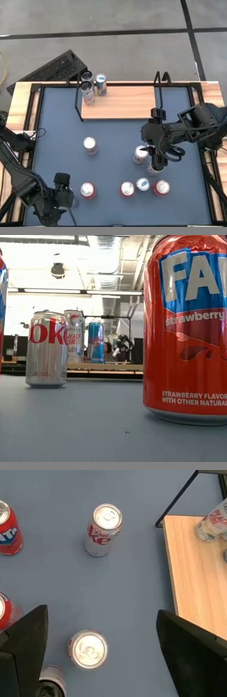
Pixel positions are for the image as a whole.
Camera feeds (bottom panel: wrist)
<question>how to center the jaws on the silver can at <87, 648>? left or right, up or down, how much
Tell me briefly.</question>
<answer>Approximately 0.9 cm to the left and 15.5 cm down.</answer>
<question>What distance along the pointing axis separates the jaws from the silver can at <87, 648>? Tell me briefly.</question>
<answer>17.3 cm more.</answer>
